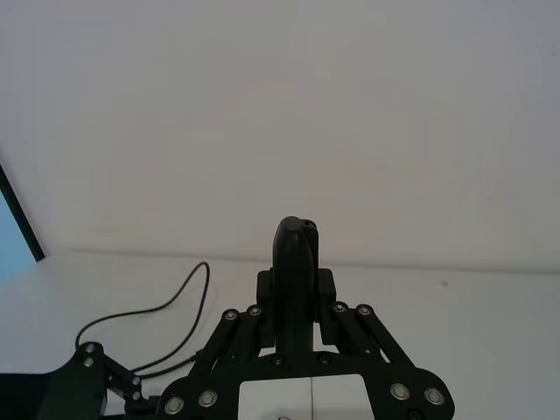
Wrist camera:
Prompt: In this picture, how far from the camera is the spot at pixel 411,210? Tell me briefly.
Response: In camera coordinates, the spot at pixel 411,210 has a depth of 520 mm.

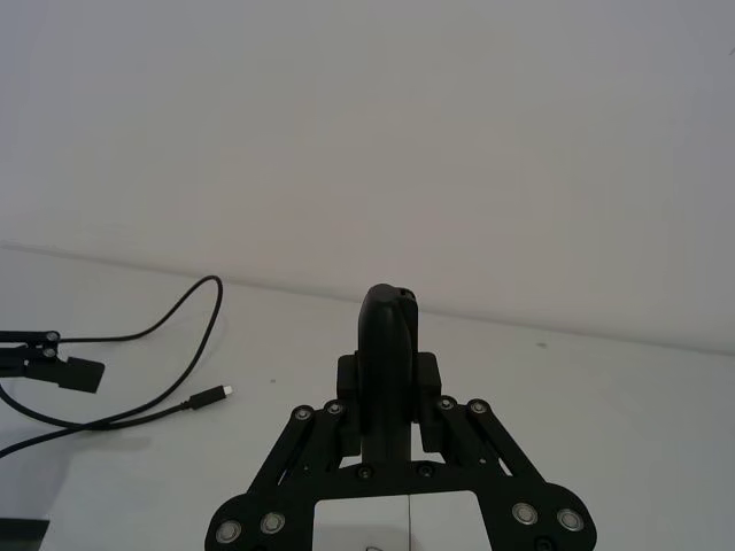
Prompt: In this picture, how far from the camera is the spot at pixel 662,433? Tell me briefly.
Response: In camera coordinates, the spot at pixel 662,433 has a depth of 357 mm.

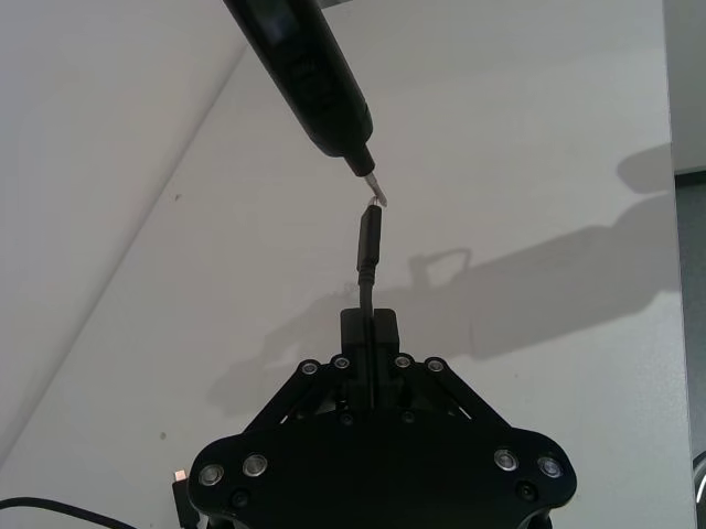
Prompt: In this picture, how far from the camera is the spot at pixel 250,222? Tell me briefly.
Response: In camera coordinates, the spot at pixel 250,222 has a depth of 434 mm.

